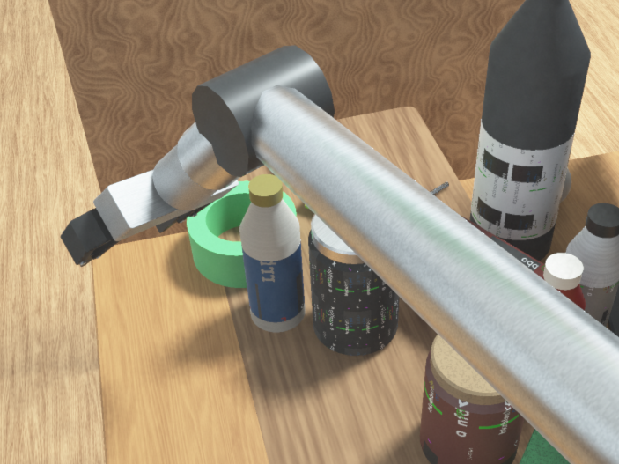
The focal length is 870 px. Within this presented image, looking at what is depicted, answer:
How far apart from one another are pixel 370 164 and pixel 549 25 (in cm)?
36.3

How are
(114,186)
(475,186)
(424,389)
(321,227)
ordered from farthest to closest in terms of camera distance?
(475,186)
(321,227)
(424,389)
(114,186)

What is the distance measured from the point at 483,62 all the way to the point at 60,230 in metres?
1.02

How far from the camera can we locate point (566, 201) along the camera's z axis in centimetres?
98.7

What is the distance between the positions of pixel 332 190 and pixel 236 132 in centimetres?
10.7

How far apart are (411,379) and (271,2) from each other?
0.60m

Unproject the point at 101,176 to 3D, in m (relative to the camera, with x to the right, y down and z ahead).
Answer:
(-0.316, -0.084, 1.323)

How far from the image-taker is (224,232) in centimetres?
97.3

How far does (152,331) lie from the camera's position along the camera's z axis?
34.36 inches

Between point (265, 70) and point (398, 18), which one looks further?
point (398, 18)

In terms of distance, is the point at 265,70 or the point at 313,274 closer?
the point at 265,70

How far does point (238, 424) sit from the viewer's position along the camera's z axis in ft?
2.59

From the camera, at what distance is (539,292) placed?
358mm

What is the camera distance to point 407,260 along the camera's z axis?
403 millimetres

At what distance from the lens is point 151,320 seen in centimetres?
88.4

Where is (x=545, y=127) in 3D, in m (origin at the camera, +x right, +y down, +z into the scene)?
(0.212, -0.094, 0.791)

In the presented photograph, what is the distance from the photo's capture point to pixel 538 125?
79.0cm
